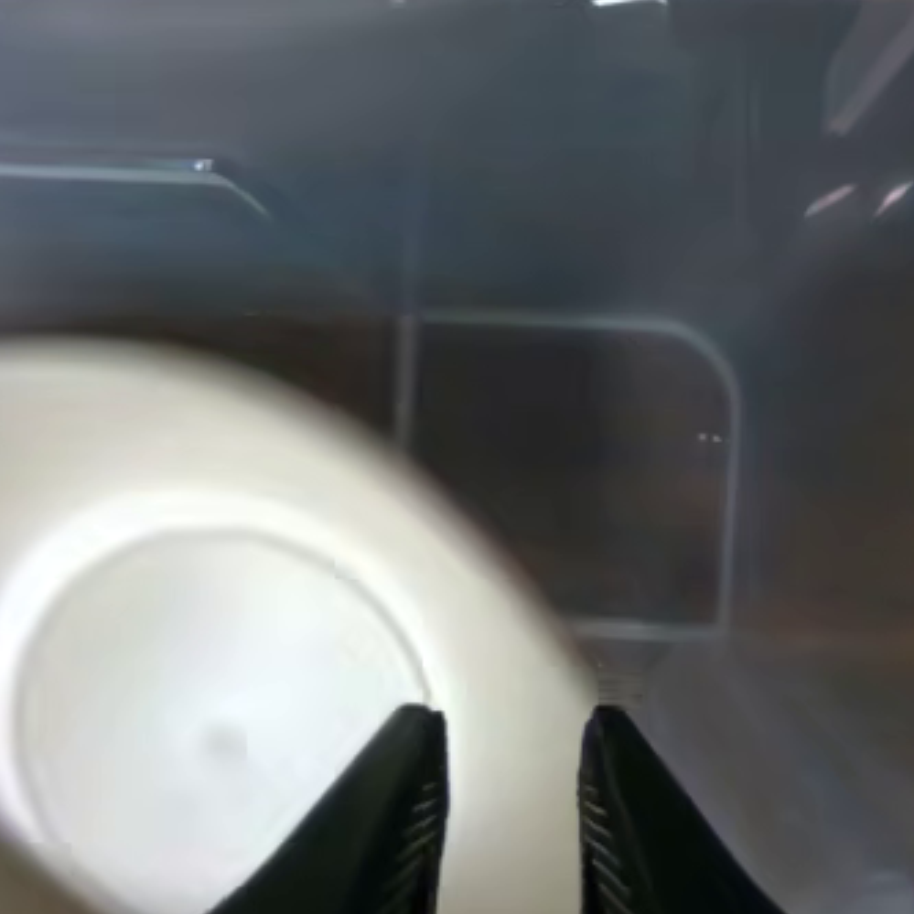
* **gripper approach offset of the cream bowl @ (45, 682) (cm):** 6.4
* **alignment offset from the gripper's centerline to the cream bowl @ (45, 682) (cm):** 8.8 left / 3.9 down
